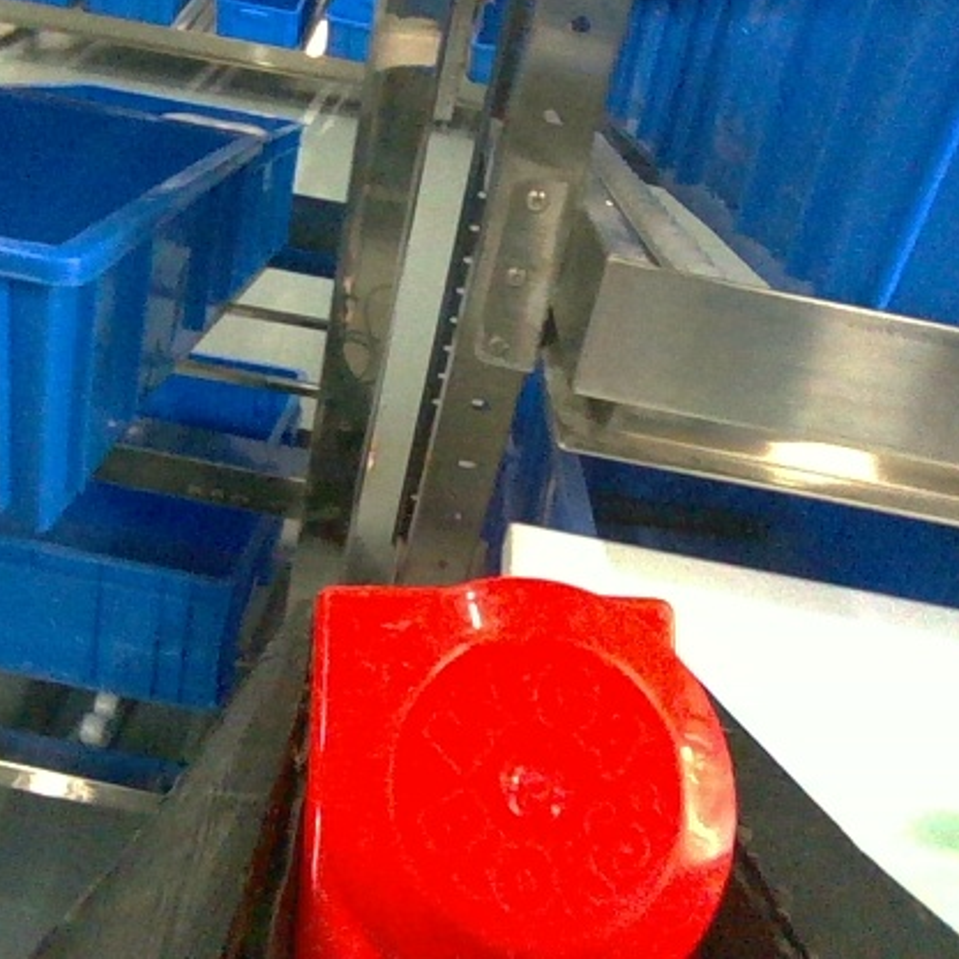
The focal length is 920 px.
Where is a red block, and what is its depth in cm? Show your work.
Position in the image: (524, 791)
Edge pixels: (310, 768), (729, 768)
Size in pixels = 729 − 310 = 419 px
Physical size ≈ 3.1 cm
Depth = focal length × physical size / size in pixels = 920 × 3.1 / 419 = 6.8 cm
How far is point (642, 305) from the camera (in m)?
0.437
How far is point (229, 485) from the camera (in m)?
0.674
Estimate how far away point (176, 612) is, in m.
0.924
